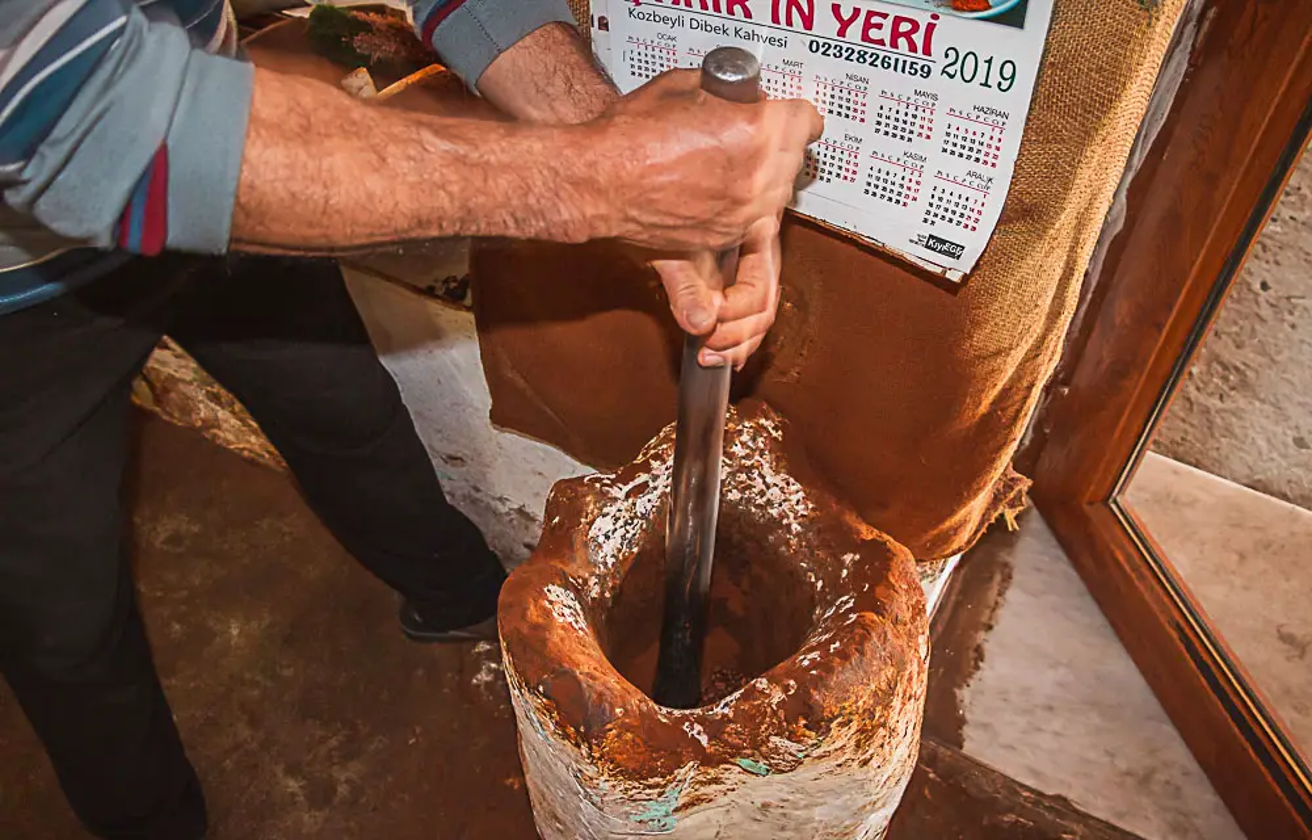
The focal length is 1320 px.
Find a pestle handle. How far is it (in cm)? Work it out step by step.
Pixel: (699, 457)
Opposite edges: (678, 704), (736, 47)
Apparent size = √((736 - 678)² + (704 - 47)²) = 660 px
Physical size ≈ 52.0 cm
Distance from the camera = focal length · physical size / apparent size = 1320 · 52.0 / 660 = 104.0 cm
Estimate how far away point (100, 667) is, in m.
1.237
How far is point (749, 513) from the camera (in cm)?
116.3
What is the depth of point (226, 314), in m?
1.244
